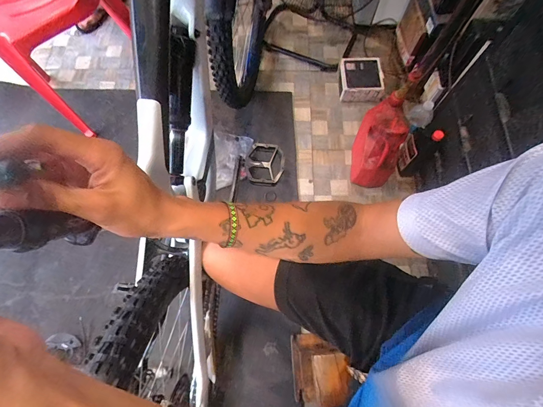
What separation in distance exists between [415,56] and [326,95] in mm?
389

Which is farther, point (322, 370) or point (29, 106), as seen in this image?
point (29, 106)

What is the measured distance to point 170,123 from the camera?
0.500m

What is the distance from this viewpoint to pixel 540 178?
23.4cm

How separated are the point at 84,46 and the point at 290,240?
1.612 m

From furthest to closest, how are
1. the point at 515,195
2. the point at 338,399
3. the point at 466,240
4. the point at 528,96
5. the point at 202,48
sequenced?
1. the point at 528,96
2. the point at 338,399
3. the point at 202,48
4. the point at 466,240
5. the point at 515,195

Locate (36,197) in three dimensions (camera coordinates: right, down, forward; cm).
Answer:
(-17.0, -0.4, 21.2)

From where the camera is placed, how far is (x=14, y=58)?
853mm

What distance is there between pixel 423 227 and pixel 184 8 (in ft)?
1.579

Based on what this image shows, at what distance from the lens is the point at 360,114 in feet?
4.235

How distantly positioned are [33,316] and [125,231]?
1.088 metres

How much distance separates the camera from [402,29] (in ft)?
3.972

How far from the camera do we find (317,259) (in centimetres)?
37.6

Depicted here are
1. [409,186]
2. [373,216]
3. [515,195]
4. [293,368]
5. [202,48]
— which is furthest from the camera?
[409,186]

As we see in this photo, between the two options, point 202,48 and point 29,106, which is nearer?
point 202,48

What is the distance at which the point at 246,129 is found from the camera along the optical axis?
1.228m

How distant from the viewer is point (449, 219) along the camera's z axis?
291 mm

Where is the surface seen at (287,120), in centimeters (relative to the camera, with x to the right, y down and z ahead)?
(6.9, -35.8, 126.3)

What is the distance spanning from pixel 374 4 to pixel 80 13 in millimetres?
1208

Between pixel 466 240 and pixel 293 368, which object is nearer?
pixel 466 240

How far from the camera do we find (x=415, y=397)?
305 millimetres

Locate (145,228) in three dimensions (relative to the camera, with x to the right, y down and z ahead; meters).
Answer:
(-0.117, 0.023, 0.271)

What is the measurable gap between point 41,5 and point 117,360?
0.997 m
